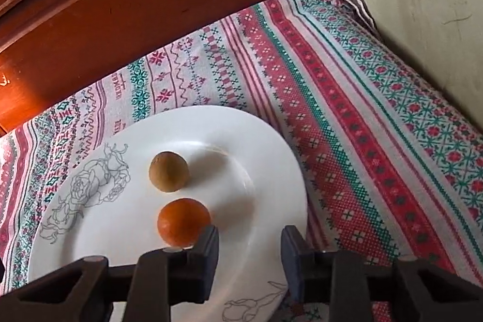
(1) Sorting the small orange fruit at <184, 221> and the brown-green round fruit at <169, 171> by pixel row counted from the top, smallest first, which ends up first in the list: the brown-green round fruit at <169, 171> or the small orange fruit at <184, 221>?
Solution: The brown-green round fruit.
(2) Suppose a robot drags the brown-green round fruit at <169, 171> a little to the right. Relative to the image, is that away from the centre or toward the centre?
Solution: Toward the centre.
